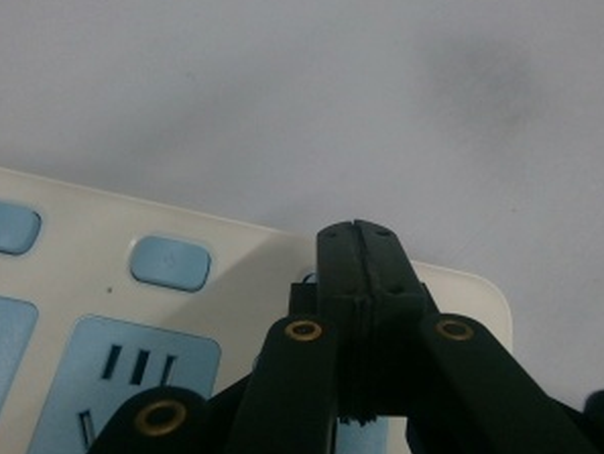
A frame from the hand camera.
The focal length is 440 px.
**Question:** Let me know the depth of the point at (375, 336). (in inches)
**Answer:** Depth: 3.1in.

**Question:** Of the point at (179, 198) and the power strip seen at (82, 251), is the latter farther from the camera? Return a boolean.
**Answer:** False

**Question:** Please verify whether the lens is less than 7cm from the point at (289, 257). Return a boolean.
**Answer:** False

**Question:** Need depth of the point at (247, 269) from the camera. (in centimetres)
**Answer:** I'd estimate 11.4cm.

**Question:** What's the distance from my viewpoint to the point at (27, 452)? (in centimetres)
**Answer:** Close to 9.2cm.

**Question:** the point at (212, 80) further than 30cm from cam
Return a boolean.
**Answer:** False

